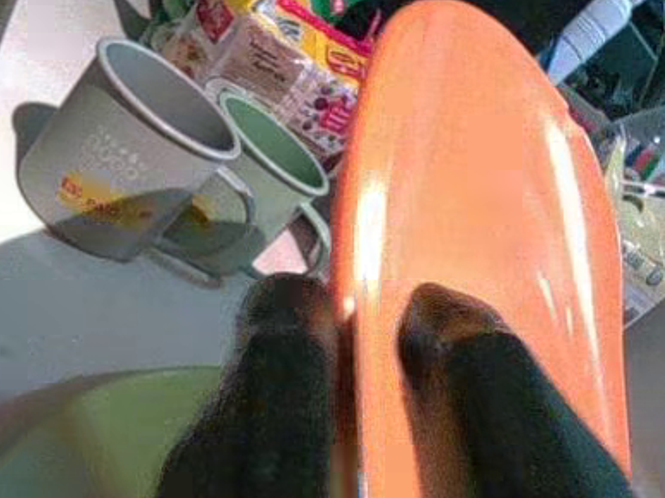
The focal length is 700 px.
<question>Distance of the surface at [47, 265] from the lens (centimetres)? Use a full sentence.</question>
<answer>Relative to the camera, the surface at [47, 265] sits at a depth of 30.8 cm.</answer>
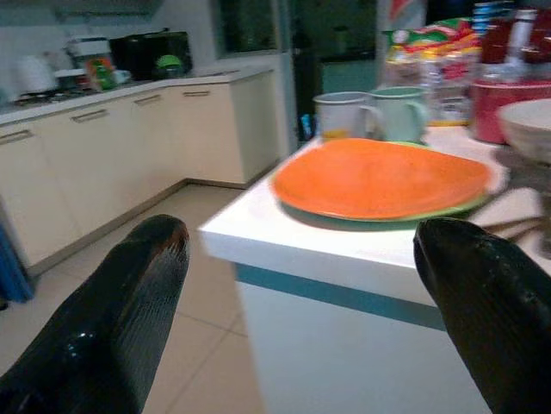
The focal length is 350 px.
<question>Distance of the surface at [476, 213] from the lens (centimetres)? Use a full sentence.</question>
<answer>Relative to the camera, the surface at [476, 213] sits at a depth of 32.8 cm.</answer>
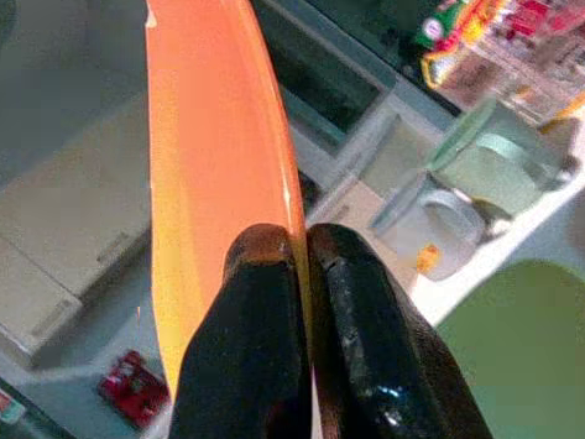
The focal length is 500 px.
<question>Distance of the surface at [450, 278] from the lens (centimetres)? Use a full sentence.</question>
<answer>Relative to the camera, the surface at [450, 278] sits at a depth of 46.6 cm.</answer>
